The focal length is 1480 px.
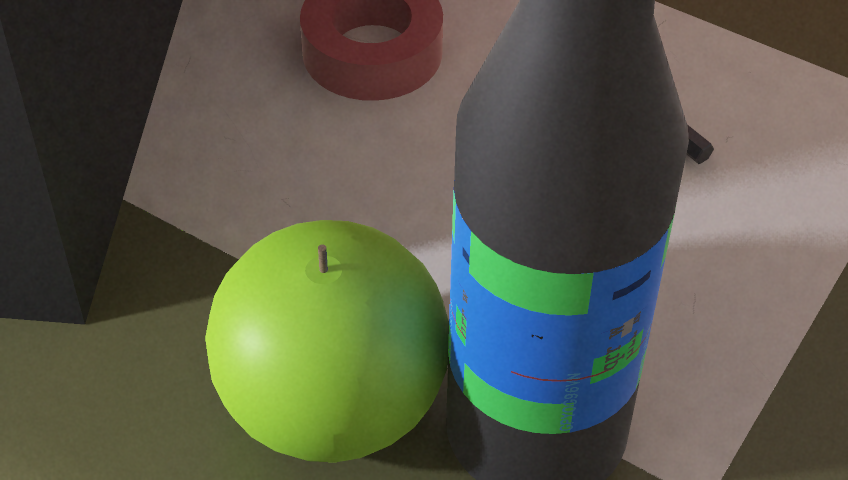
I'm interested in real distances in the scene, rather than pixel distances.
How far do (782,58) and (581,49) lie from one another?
0.285 m

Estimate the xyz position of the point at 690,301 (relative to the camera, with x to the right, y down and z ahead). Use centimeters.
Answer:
(9.4, 2.2, 52.2)

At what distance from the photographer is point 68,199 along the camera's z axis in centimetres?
48.3

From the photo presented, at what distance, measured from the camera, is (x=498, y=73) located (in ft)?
1.183

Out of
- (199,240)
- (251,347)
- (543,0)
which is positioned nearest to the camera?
(543,0)

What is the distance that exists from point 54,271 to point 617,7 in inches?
9.37

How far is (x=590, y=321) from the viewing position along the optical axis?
398 millimetres

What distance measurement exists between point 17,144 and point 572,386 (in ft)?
0.591

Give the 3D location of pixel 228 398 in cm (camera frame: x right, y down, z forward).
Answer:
(-5.9, 4.8, 44.9)

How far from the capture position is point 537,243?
0.374 meters

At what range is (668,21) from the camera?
0.617 metres

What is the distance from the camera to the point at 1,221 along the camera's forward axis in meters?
0.474

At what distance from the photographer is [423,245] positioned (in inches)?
21.16

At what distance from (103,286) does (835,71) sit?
0.988ft

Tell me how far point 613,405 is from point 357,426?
7.6 centimetres

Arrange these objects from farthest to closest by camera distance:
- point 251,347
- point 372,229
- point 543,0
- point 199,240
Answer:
point 199,240 → point 372,229 → point 251,347 → point 543,0

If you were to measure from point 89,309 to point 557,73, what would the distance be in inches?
9.24

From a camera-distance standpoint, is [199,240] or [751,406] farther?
[199,240]

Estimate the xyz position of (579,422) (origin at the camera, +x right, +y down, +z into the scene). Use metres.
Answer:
(0.046, 0.054, 0.436)

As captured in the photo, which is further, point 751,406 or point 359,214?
point 359,214

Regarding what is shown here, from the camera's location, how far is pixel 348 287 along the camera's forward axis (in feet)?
1.433

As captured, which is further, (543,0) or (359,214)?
(359,214)

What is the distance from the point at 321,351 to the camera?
0.429m
